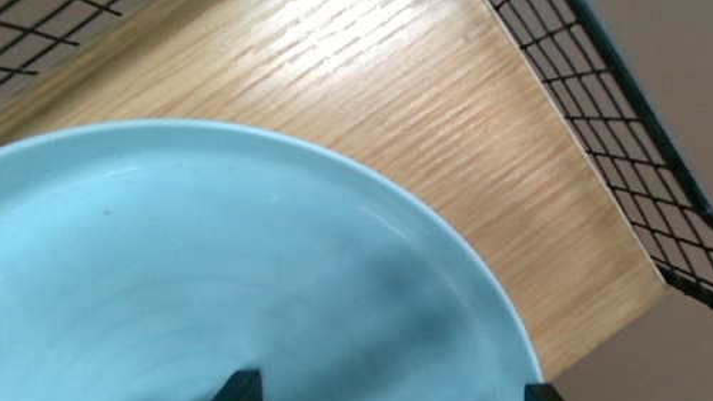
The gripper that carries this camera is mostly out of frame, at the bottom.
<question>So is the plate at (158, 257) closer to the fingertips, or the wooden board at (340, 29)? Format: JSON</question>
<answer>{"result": "plate"}</answer>
